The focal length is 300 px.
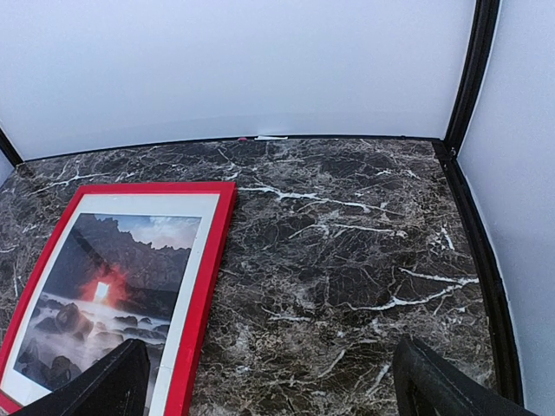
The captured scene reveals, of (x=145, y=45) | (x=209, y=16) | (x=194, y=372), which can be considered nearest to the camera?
(x=194, y=372)

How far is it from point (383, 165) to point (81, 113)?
25.96 inches

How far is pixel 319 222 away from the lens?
0.42m

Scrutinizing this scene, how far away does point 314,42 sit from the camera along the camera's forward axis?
1.426 feet

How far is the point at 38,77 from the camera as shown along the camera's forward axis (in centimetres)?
49.9

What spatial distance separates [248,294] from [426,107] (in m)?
0.47

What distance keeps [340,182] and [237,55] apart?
27.9cm

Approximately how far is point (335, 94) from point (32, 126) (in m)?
0.77

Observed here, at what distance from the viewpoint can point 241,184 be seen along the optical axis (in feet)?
1.59

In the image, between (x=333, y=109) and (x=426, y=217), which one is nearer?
(x=426, y=217)

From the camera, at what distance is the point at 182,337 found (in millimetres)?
310

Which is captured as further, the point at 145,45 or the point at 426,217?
the point at 145,45

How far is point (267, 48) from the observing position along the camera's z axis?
453 mm

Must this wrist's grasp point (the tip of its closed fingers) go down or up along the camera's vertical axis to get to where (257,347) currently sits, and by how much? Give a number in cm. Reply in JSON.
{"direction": "down", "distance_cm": 10.6}

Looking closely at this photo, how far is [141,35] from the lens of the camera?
17.32 inches

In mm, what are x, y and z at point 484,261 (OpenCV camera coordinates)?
(314, 77, 352)

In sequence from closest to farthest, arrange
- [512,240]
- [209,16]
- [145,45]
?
[512,240] < [209,16] < [145,45]

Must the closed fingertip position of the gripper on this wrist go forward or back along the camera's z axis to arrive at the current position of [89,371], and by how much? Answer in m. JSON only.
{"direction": "back", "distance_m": 0.027}

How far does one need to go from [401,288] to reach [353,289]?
0.06 metres

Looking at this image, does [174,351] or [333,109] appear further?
[333,109]

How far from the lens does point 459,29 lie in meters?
0.37

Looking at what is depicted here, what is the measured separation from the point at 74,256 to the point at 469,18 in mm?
765

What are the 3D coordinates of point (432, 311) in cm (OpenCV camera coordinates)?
(19.7, 12.5, 30.9)

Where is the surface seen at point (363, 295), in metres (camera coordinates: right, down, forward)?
(0.114, 0.105, 0.339)

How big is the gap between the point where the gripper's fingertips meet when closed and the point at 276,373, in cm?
23.5

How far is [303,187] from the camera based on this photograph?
465mm

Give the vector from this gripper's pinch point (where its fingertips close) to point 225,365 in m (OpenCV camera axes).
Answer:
(-0.050, 0.126, 0.209)
